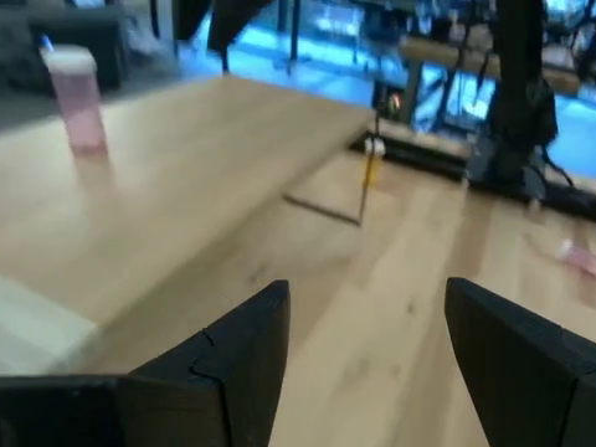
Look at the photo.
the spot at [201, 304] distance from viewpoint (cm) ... 38
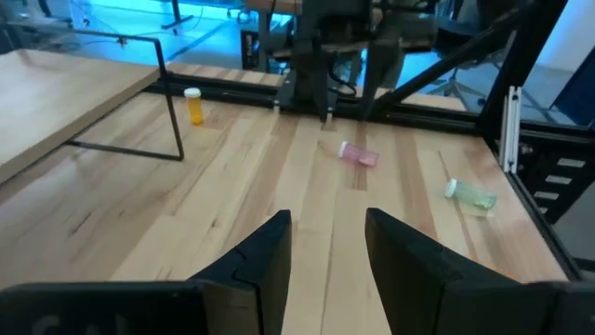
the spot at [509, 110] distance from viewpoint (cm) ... 53
